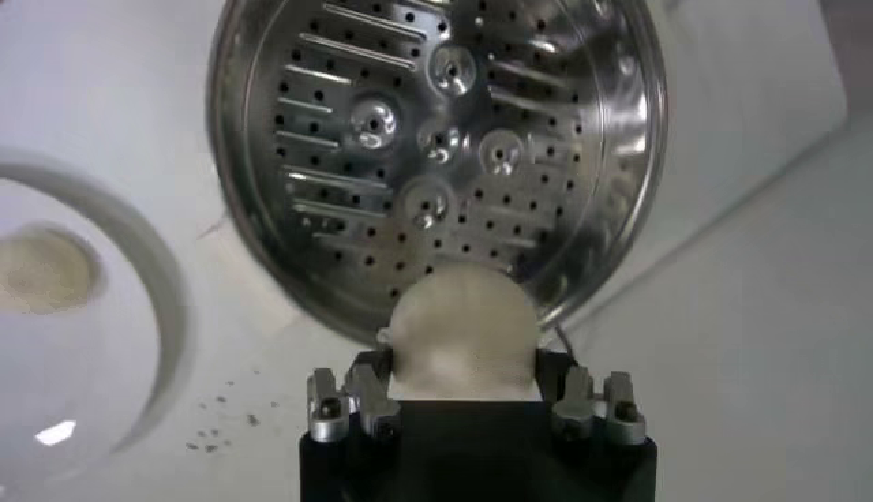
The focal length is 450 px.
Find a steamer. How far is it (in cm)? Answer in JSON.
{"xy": [434, 152], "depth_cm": 34.6}
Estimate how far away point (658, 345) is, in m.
0.61
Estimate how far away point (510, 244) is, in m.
0.37
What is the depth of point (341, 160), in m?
0.33
